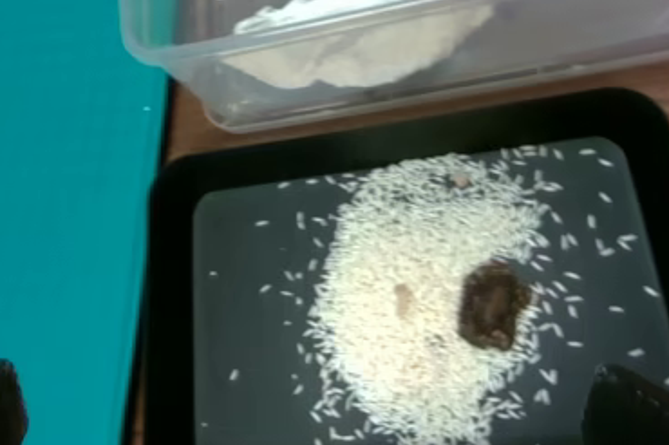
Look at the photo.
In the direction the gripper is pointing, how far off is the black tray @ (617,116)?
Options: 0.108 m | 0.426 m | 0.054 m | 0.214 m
0.214 m
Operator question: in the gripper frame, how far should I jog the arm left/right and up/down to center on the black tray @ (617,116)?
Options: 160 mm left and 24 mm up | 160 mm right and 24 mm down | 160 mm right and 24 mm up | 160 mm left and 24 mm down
160 mm right and 24 mm down
